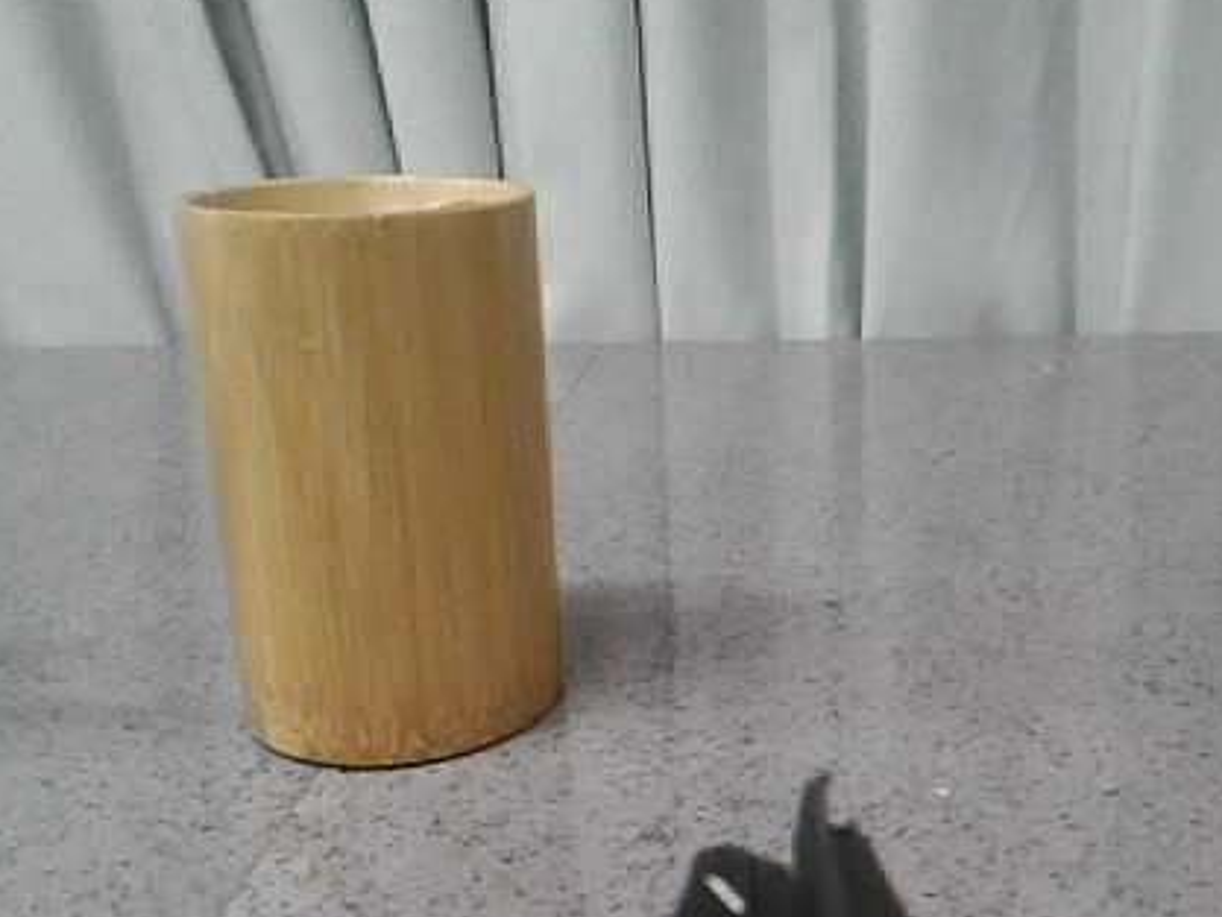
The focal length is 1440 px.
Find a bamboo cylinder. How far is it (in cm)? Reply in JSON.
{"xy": [376, 464], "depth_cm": 32.1}
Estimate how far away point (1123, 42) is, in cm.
69.7
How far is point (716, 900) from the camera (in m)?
0.101
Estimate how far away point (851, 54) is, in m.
0.718
